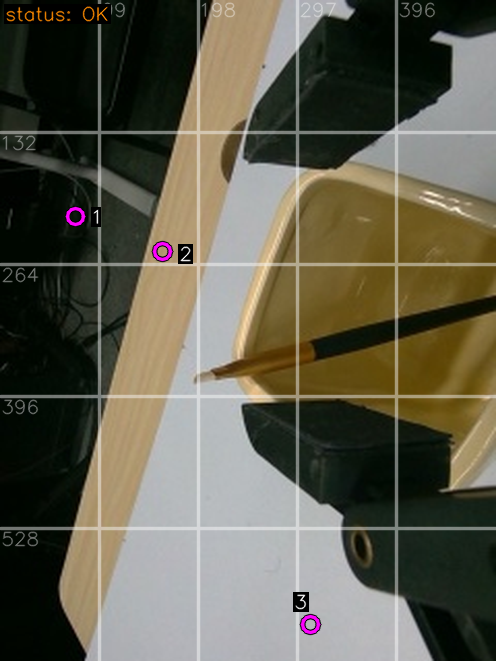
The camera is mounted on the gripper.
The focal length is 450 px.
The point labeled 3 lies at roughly 275 mm from the camera.
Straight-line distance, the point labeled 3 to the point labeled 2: 299 mm.
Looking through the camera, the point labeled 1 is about 1767 mm away.
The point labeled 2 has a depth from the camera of 395 mm.
